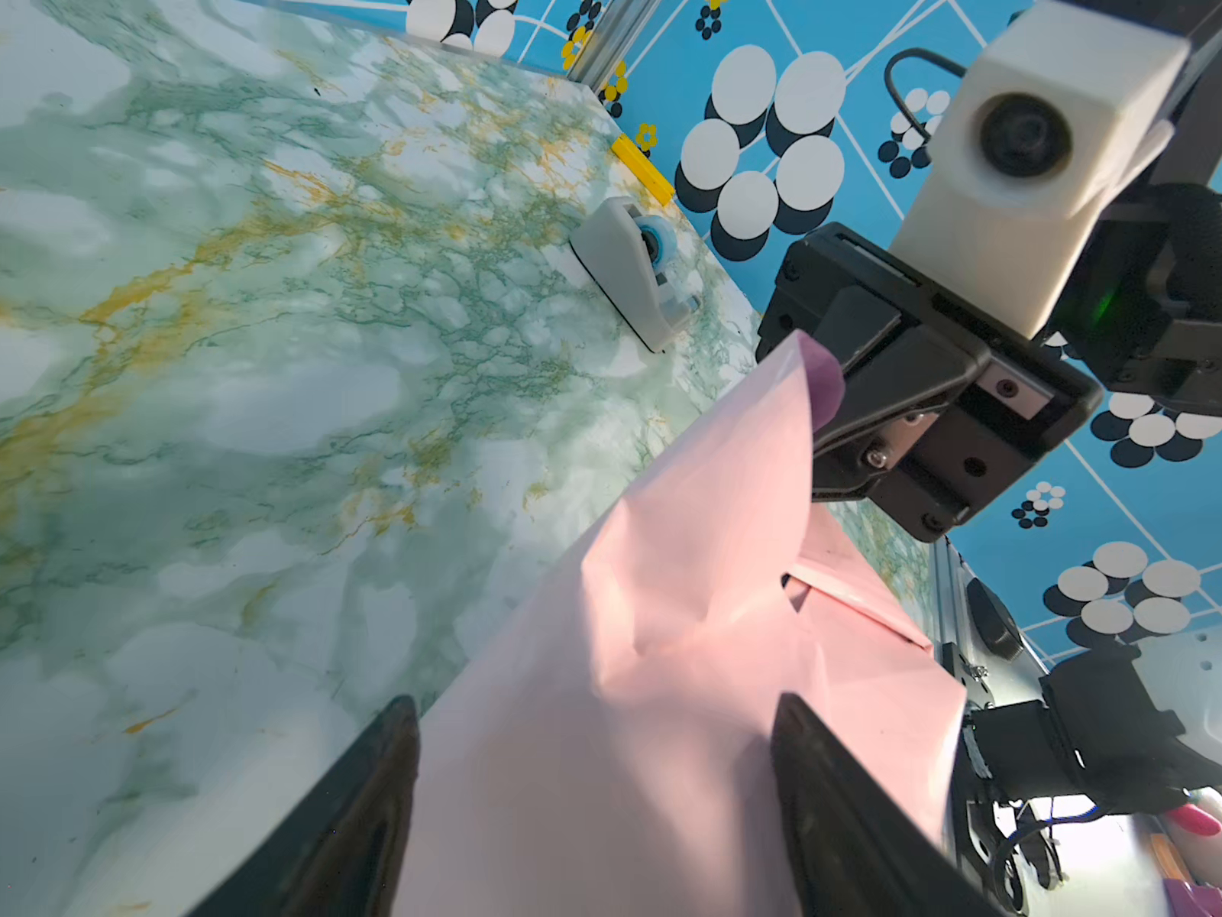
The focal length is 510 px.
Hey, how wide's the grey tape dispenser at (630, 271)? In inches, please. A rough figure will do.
Maybe 3 in.
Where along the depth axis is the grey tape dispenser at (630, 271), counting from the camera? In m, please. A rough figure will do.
Depth: 0.41 m.
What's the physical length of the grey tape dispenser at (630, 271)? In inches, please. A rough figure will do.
I'd say 5 in.
